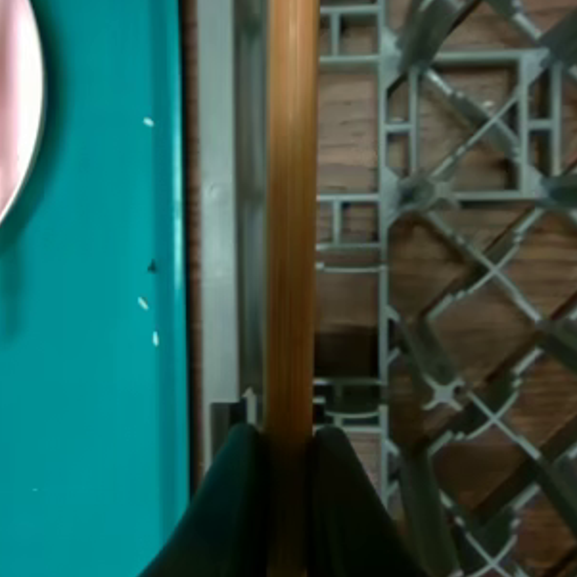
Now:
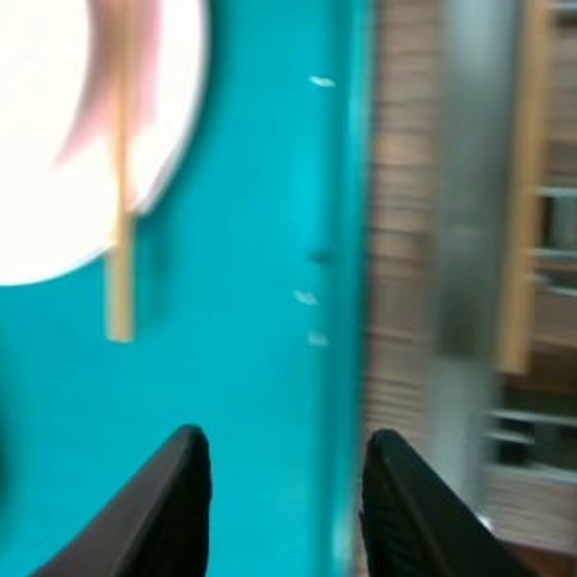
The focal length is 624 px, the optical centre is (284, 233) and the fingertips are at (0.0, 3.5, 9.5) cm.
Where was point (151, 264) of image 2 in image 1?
[4, 284]
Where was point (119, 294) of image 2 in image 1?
out of view
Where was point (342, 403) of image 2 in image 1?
[177, 395]
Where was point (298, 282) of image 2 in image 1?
[137, 291]
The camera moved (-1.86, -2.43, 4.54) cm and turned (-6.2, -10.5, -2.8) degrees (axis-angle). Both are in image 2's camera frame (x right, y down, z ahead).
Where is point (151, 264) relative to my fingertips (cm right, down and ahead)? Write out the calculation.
In image 1: (4, 284)
Lens distortion: small
Corrected for the turn = (4, 284) rotated by (6.2, 10.5, 2.8) degrees = (132, 205)
Shift in y = 205 - 264 = -59 px
Pixels from centre = 205 - 233 = -28 px
Depth = (focal length * move down - pixels from centre * move ahead) / shift = (624 * (-2.43) - (-28) * 4.54) / (-59) = (-1516.32 - (-127.12)) / (-59) = -1389.2 / (-59) = 23.5 cm
Right of the camera = (x - centre x) * depth / focal length = (151 - 284) * 23.5 / 624 = -5.0 cm
Down from the camera = (y - centre y) * depth / focal length = (264 - 233) * 23.5 / 624 = 1.2 cm
From the fingertips = (right, down, depth) - fingertips = (-5.0, 1.2, 23.5) - (0.0, 3.5, 9.5) = (-5.0, -2.3, 14.0) cm
Is that point where the fingertips would close? no
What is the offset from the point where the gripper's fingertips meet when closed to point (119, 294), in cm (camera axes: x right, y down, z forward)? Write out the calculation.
In image 1: out of view, so can't triangulate
Estimated depth ≈ 22.4 cm
Right of the camera = (x - centre x) * depth / focal length = (119 - 284) * 22.4 / 624 = -5.9 cm
Down from the camera = (y - centre y) * depth / focal length = (294 - 233) * 22.4 / 624 = 2.2 cm
From the fingertips = (right, down, depth) - fingertips = (-5.9, 2.2, 22.4) - (0.0, 3.5, 9.5) = (-5.9, -1.3, 12.9) cm
Is that point where the fingertips would close? no
